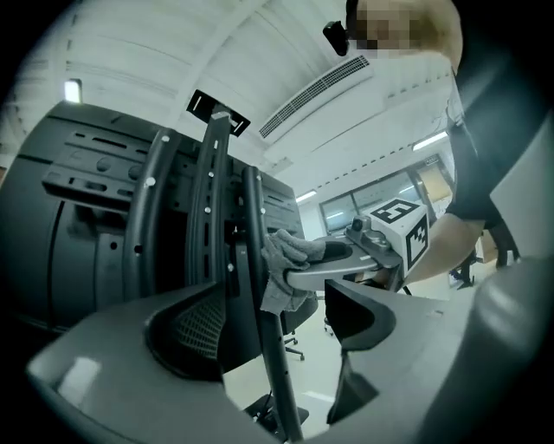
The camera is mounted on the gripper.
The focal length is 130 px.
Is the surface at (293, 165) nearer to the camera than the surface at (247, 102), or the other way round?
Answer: the surface at (247, 102)
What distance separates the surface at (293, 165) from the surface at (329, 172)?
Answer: roughly 1.01m
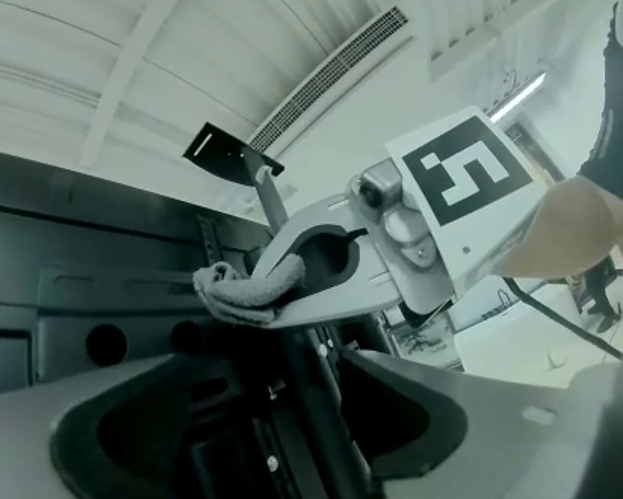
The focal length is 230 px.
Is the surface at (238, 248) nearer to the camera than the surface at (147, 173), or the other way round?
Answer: the surface at (238, 248)
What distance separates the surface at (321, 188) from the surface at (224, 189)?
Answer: roughly 1.23m
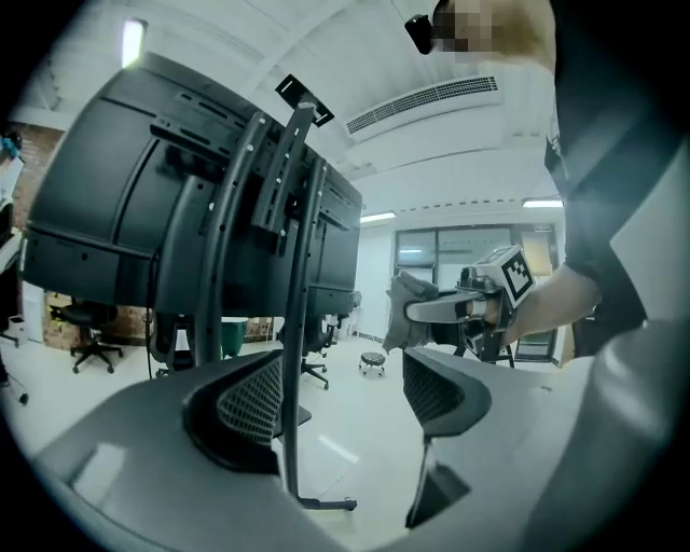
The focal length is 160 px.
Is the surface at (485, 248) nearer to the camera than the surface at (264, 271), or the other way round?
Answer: the surface at (264, 271)
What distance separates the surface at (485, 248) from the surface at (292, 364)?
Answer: roughly 4.01m
